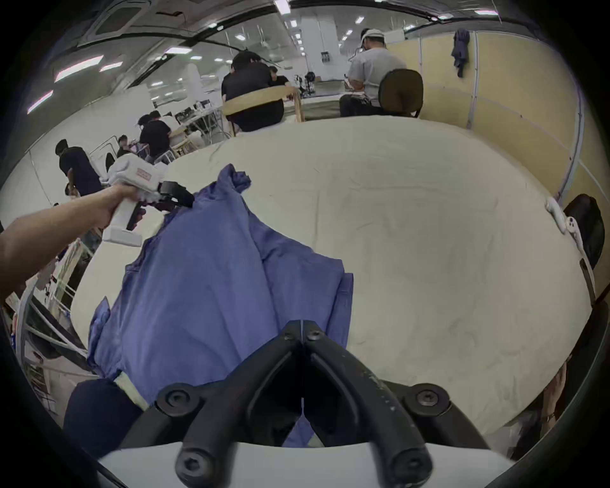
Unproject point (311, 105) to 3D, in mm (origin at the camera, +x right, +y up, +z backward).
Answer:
(61, 1410, -1475)

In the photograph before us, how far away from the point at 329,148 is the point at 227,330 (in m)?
0.505

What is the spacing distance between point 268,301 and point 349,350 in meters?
0.105

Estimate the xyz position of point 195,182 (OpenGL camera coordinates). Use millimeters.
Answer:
(-367, 208, -510)

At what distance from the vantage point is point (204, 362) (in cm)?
16.3

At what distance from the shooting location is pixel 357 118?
2.407 feet

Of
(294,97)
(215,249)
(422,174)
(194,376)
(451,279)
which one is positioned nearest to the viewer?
(194,376)

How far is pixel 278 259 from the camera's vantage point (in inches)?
9.76

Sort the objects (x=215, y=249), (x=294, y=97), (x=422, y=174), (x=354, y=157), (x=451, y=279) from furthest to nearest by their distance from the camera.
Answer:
(x=294, y=97), (x=354, y=157), (x=422, y=174), (x=215, y=249), (x=451, y=279)

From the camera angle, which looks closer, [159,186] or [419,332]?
[419,332]

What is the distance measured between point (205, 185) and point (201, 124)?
256.08 inches

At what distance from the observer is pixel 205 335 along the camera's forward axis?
0.600ft

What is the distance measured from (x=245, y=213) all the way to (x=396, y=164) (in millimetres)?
361

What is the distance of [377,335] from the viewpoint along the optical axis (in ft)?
0.532

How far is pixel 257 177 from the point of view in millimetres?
424

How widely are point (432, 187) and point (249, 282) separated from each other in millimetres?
377

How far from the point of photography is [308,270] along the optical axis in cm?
22.8

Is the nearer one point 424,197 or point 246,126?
point 424,197

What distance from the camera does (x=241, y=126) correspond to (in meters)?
1.035

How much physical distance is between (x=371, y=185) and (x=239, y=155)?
1.646ft

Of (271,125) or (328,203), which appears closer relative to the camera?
(328,203)

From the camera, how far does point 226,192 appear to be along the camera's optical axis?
365 millimetres

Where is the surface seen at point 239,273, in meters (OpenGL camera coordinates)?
(-0.089, -0.039, -0.232)
